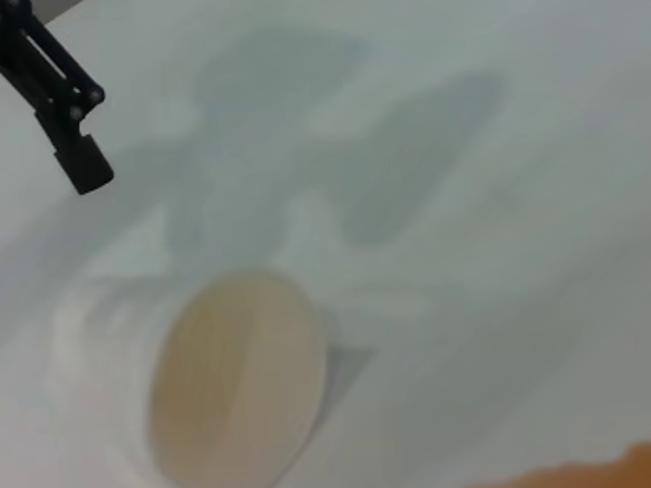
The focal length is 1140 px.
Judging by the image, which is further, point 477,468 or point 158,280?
point 158,280

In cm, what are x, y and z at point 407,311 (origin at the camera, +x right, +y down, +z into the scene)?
(3.0, 2.4, 41.1)

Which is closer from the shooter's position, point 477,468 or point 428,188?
point 477,468

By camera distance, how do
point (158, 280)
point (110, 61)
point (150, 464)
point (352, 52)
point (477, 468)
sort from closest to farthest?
point (477, 468) < point (150, 464) < point (158, 280) < point (352, 52) < point (110, 61)

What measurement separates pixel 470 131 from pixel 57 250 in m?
0.200

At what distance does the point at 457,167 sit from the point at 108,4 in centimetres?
35.0

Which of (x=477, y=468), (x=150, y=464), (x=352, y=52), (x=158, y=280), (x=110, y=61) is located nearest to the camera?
(x=477, y=468)

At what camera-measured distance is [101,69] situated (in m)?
0.661

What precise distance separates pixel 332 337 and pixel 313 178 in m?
0.101

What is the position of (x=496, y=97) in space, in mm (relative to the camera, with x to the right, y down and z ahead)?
(73, -63, 486)

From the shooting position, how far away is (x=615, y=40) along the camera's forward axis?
482mm

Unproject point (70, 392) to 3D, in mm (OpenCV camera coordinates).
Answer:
(-99, 58, 454)

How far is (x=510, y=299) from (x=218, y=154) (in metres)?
0.196

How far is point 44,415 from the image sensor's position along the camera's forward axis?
1.477ft

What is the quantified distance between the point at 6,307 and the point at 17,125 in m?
0.165

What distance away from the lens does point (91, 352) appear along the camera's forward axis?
0.467 m

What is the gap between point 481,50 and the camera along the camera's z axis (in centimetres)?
51.8

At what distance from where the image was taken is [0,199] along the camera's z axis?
592mm

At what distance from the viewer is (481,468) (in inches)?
13.71

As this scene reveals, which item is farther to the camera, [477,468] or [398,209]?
[398,209]

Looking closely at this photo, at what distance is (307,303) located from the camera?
1.426 ft

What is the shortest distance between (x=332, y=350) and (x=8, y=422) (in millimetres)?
136

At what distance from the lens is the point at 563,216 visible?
0.415m
